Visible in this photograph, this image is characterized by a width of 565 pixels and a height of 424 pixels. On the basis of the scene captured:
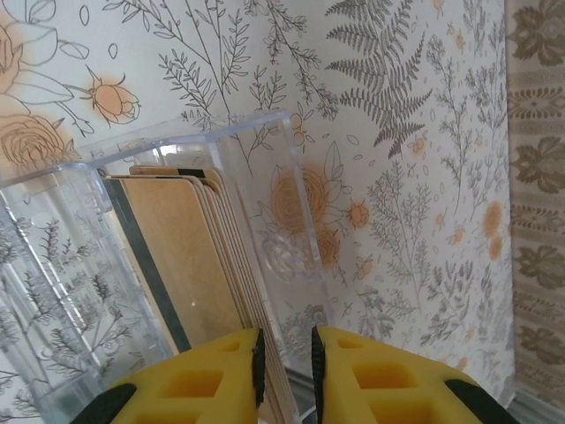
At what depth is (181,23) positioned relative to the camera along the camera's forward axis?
0.16 m

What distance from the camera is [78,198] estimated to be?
0.15 meters

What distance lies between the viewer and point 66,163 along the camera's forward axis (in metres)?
0.14

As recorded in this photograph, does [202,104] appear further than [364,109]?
No

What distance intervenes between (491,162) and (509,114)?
3.16 inches

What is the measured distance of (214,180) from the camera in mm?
82

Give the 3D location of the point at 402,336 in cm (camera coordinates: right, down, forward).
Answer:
(10.9, 11.5, 31.9)

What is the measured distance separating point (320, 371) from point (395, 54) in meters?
0.23

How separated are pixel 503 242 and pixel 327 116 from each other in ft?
1.02

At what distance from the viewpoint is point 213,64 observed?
17.4 centimetres

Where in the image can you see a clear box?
(257,142)

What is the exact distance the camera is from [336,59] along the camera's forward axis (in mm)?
217

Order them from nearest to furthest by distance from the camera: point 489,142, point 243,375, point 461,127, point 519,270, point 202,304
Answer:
point 243,375, point 202,304, point 461,127, point 489,142, point 519,270

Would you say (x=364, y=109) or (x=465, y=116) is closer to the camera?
(x=364, y=109)

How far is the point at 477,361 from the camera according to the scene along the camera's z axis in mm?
426

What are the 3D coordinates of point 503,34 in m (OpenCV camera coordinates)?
(0.205, -0.167, 0.320)

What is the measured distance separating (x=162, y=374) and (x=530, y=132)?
17.59 inches

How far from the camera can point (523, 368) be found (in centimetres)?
54.4
